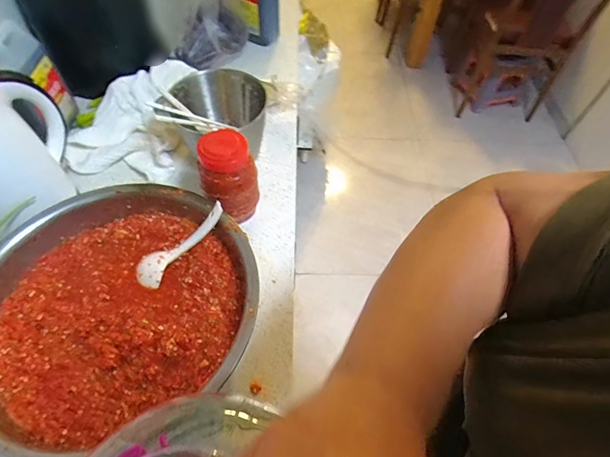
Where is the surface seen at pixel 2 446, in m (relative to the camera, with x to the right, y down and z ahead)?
(-0.314, 0.227, 0.389)

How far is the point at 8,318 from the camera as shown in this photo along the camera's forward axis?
20.04 inches

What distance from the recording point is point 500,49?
159.6cm

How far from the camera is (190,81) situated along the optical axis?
705mm

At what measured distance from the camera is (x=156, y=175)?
0.753 m

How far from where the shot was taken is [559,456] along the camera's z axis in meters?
0.194

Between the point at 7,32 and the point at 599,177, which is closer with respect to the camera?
the point at 599,177

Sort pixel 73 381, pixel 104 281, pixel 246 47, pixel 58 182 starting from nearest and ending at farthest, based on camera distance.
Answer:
pixel 73 381 → pixel 104 281 → pixel 58 182 → pixel 246 47

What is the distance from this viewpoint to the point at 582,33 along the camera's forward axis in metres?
1.552

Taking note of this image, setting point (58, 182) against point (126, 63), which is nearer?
point (58, 182)

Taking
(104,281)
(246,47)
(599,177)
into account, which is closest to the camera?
(599,177)

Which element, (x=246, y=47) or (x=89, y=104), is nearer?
(x=89, y=104)

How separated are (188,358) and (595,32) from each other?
202.2 cm

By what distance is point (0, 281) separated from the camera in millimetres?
535

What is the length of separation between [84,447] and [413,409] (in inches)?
16.45

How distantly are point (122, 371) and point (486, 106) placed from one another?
1991 millimetres

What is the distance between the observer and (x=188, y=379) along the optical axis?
18.80 inches

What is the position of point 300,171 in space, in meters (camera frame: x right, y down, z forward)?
(-0.022, -0.272, 1.783)

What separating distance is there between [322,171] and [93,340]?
1.466 m

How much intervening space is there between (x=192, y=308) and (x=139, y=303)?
3.09 inches

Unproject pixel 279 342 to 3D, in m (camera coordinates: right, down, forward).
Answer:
(-0.039, 0.175, 0.573)

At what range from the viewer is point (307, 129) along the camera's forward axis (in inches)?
65.35

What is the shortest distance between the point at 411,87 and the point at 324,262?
3.540 feet
